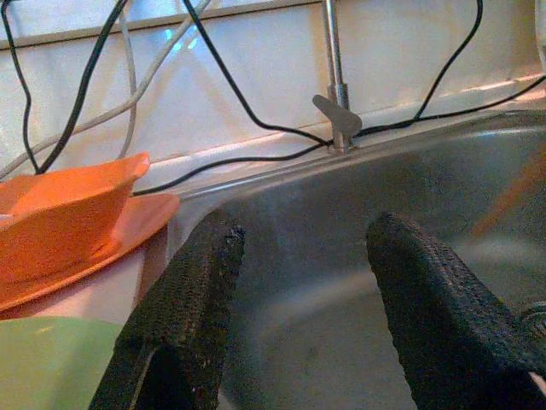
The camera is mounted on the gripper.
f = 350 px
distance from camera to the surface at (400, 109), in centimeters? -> 52.6 centimeters
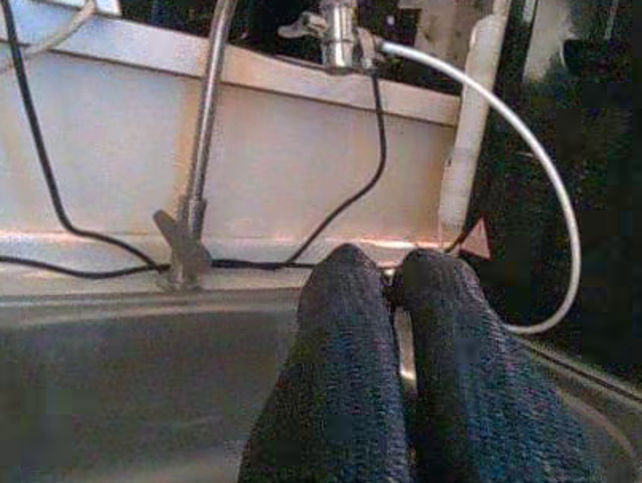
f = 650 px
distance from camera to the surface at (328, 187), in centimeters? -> 74.6 centimeters
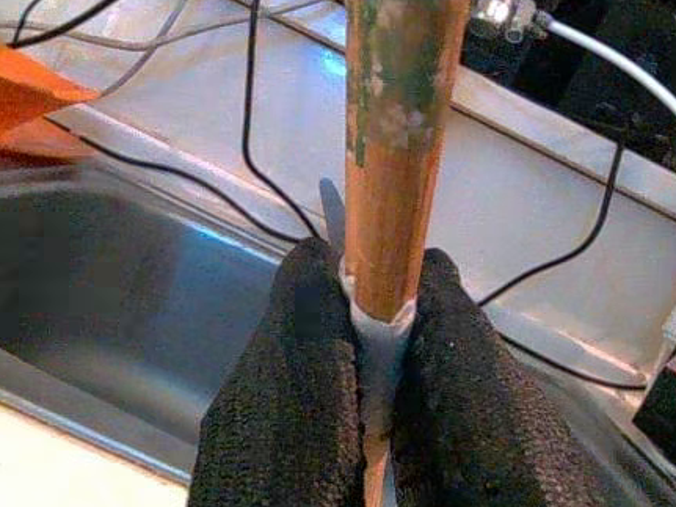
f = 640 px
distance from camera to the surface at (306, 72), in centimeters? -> 61.7 centimeters
